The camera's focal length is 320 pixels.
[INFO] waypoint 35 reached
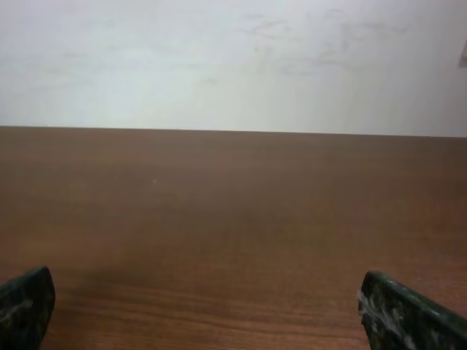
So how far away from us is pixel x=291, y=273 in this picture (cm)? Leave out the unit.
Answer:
31.9
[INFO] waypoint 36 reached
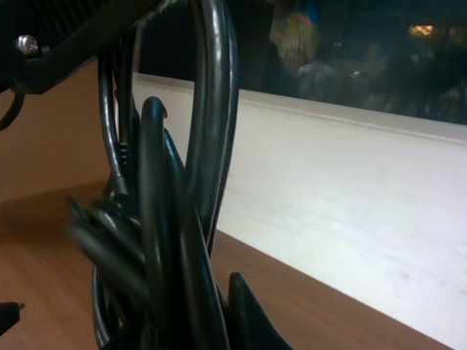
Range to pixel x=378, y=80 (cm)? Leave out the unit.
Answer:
66.7
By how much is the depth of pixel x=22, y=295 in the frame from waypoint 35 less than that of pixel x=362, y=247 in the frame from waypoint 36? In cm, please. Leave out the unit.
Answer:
59.5
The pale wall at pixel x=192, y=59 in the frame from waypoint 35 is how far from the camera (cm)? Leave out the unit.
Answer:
55.8
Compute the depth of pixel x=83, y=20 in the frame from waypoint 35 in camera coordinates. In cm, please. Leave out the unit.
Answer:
53.2
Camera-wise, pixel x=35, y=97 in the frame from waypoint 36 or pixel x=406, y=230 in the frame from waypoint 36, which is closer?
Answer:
pixel x=406, y=230 in the frame from waypoint 36
